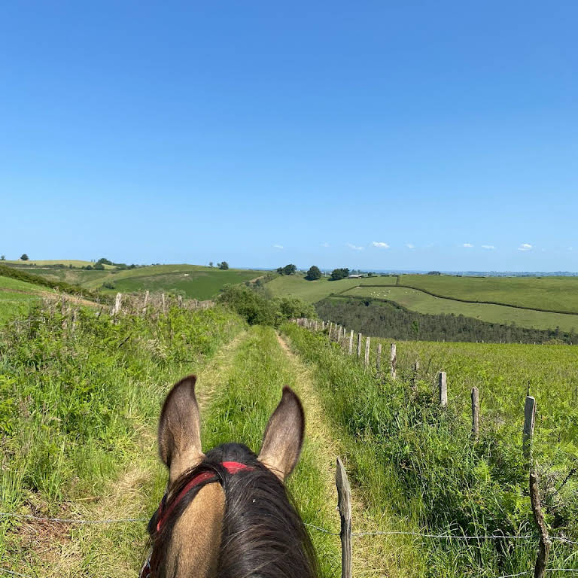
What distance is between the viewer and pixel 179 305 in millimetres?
15406

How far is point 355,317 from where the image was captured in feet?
253

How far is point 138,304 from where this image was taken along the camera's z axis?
36.5ft

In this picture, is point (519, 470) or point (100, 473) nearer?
point (519, 470)

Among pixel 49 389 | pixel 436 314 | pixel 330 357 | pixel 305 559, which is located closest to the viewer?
pixel 305 559

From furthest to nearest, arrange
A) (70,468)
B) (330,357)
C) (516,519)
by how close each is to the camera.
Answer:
(330,357), (70,468), (516,519)

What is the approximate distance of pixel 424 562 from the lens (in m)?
2.87

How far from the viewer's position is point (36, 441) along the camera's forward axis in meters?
3.70

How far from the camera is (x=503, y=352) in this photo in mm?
27469

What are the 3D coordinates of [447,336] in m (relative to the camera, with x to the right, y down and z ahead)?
(28.90, 8.58, 65.19)

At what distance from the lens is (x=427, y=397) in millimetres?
5215

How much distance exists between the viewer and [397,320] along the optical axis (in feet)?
251

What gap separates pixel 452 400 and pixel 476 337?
64992mm

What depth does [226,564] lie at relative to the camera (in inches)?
35.7

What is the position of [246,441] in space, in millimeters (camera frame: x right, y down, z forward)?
(-551, 1974, 4629)

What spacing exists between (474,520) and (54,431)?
4323 mm

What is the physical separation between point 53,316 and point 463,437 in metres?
6.27

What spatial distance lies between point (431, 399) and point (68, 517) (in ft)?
14.8

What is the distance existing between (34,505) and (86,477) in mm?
465

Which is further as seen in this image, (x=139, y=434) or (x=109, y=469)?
(x=139, y=434)

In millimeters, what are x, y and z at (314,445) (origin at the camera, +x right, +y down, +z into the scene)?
(366, 2201, 5035)

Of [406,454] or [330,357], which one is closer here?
[406,454]

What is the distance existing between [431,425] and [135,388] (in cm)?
418
